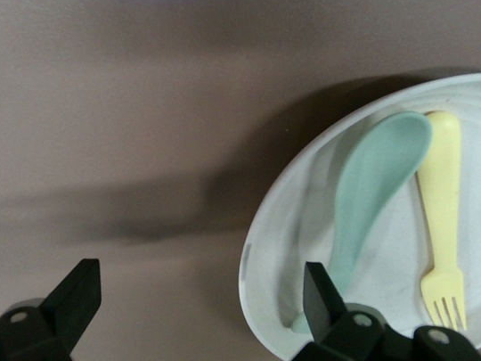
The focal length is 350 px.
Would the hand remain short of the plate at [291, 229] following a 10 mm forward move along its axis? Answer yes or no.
yes
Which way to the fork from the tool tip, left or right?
right
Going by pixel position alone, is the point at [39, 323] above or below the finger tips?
below
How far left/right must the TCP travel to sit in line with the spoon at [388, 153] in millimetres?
86 to the right
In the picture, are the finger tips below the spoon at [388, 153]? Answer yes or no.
yes
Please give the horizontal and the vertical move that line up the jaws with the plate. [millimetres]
47 to the right and 16 up
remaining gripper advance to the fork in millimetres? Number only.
18
